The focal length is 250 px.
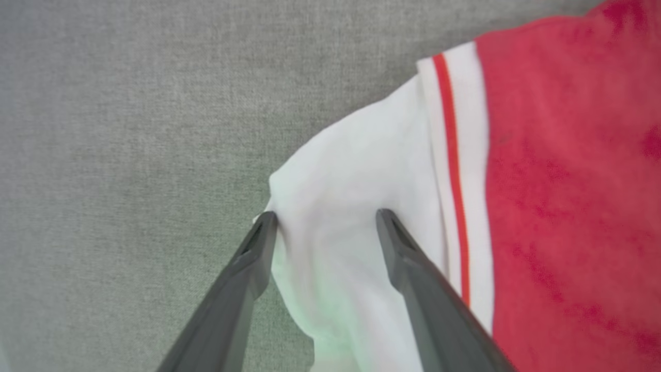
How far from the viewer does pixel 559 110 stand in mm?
85

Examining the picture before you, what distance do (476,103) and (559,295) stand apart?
0.268 feet

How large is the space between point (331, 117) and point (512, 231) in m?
0.084

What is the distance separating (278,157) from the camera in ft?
0.354

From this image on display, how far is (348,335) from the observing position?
11.3cm

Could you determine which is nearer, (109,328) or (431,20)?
(431,20)

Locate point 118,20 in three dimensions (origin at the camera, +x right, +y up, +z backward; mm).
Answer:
(-101, 85, -113)

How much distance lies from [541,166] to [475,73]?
1.64 inches

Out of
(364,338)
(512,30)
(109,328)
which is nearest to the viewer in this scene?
(512,30)

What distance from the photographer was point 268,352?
0.123m

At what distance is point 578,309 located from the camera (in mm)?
94

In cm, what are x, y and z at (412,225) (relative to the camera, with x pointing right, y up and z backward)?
(3.3, -1.1, -10.2)

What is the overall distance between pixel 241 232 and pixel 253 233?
0.091 ft

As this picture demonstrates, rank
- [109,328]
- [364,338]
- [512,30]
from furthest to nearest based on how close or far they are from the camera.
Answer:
[109,328] > [364,338] > [512,30]

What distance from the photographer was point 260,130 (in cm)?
10.8

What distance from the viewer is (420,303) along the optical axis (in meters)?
0.068

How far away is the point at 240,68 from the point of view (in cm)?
10.6

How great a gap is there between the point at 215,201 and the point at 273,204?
0.029 m

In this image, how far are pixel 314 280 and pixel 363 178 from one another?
0.049 m

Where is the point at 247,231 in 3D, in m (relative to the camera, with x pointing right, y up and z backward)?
(-0.037, -0.015, -0.114)

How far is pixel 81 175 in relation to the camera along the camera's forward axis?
0.406 feet

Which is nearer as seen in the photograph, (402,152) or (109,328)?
(402,152)
